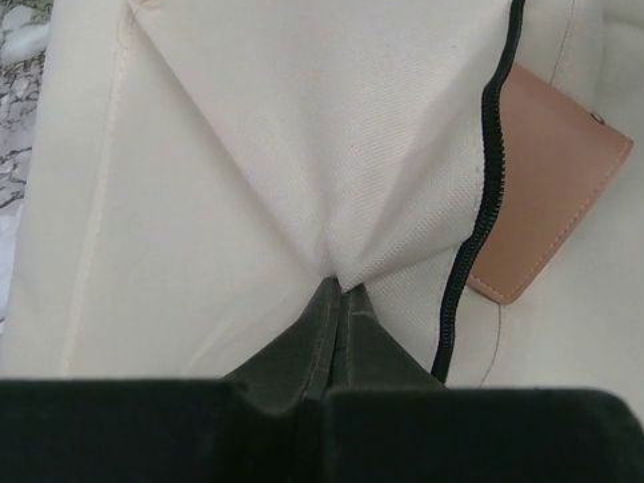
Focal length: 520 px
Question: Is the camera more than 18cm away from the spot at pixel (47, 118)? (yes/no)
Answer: yes

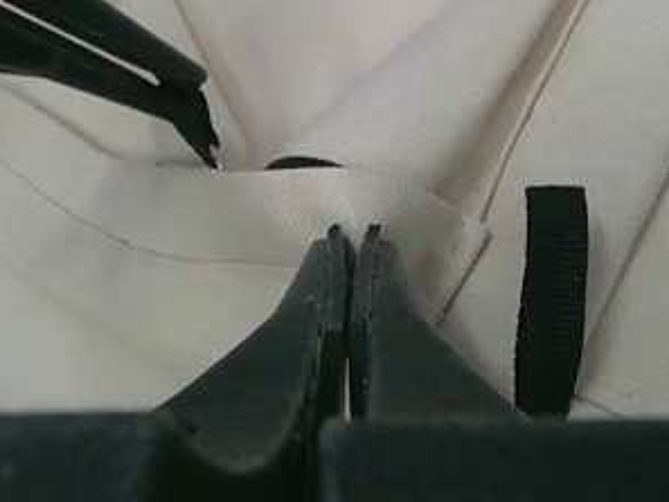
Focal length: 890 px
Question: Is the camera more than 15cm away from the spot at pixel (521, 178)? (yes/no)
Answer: yes

